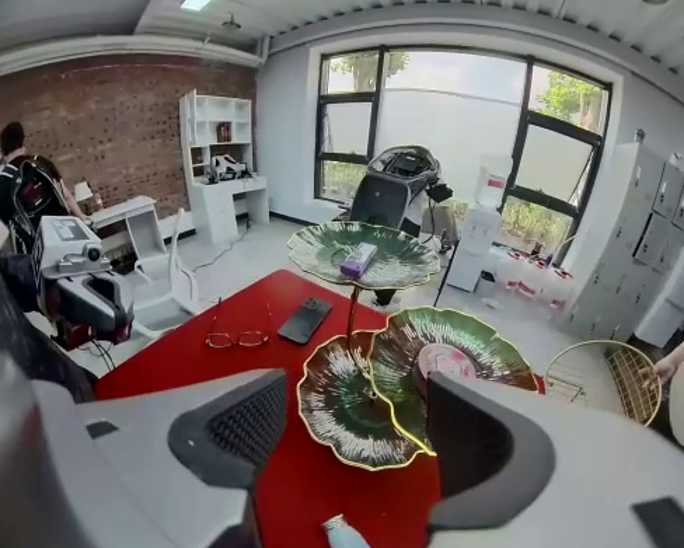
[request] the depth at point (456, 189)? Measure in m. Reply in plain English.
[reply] From where the picture was taken, point (456, 189) is about 2.24m away.
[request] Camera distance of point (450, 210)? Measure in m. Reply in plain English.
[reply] Point (450, 210) has a depth from the camera of 1.71m.
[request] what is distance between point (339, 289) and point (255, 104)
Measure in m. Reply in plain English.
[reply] Measured in 3D, the distance from point (339, 289) to point (255, 104) is 3.40m.
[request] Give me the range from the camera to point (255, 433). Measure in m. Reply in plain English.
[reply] The distance between the lens and point (255, 433) is 0.07m.
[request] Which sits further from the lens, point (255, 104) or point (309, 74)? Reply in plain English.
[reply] Looking at point (309, 74) and point (255, 104), the one further back is point (255, 104).
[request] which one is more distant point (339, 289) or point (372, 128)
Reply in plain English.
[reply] Of point (339, 289) and point (372, 128), the one with the larger depth is point (372, 128).
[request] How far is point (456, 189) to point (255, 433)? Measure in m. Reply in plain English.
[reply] The straight-line distance between point (456, 189) and point (255, 433) is 2.80m.
